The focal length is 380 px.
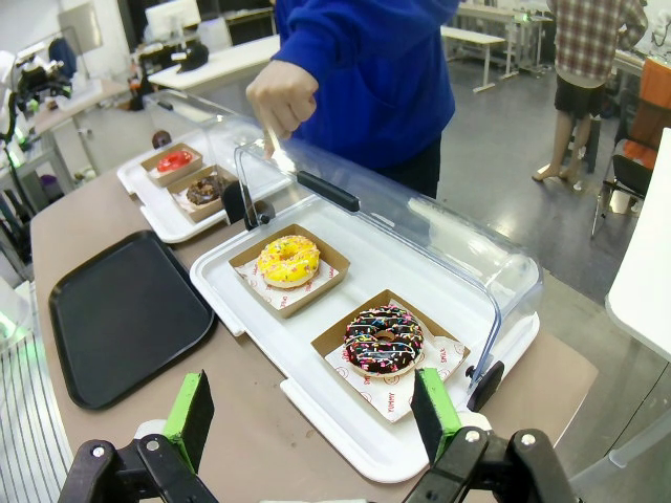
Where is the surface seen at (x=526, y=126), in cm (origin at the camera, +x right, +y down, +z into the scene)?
(161.0, -112.2, 277.8)

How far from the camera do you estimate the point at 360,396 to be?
41.8 centimetres

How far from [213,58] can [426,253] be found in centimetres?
212.9

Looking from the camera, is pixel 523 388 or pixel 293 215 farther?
pixel 293 215

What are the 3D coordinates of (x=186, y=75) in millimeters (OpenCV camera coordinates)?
(-768, -941, 1682)

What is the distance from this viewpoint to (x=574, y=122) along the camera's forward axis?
184.4 cm

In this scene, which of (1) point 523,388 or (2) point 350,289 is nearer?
(1) point 523,388

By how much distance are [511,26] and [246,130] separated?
4151 mm

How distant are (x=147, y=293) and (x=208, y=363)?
195mm

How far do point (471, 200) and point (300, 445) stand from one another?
6.447 feet

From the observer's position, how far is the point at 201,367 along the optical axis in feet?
1.537

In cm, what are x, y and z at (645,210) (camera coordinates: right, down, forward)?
(67.1, -10.7, 62.0)

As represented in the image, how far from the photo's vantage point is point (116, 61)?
13.556ft

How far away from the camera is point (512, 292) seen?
0.299 m

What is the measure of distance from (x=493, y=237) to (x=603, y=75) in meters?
1.981

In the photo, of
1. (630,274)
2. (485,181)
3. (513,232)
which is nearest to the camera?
(630,274)

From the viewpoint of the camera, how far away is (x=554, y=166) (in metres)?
2.090

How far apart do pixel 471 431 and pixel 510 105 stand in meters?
3.771

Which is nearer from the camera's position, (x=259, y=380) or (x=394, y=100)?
(x=259, y=380)

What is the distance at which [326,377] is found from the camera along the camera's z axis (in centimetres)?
44.1

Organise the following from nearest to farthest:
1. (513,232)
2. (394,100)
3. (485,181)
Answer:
(394,100) → (513,232) → (485,181)

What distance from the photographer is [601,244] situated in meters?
1.704

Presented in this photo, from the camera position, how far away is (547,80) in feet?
12.456
